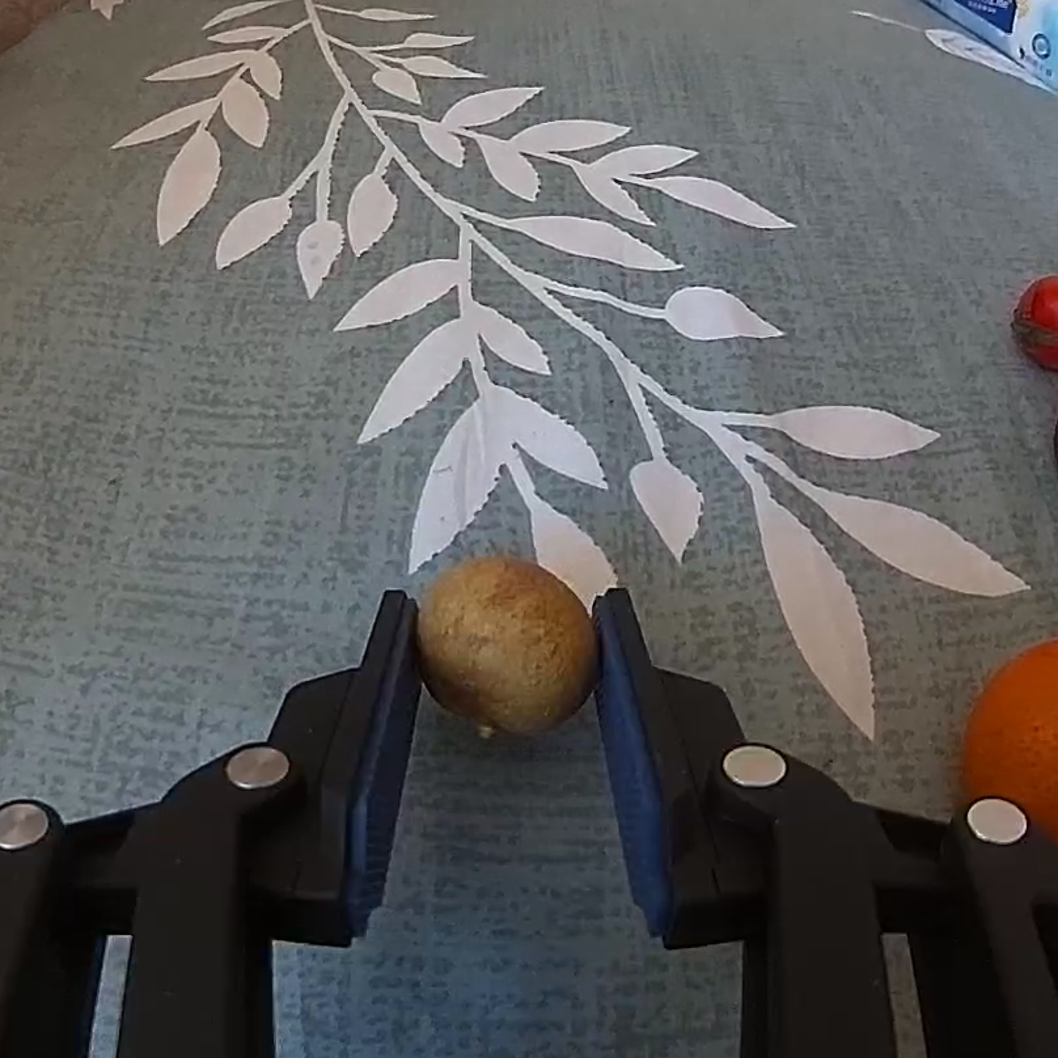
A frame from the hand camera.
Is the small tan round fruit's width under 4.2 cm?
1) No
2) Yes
2
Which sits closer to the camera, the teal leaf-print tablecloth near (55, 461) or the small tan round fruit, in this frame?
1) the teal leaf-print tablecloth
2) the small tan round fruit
2
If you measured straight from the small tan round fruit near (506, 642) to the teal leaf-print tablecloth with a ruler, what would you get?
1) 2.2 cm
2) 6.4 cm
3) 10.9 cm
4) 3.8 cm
3
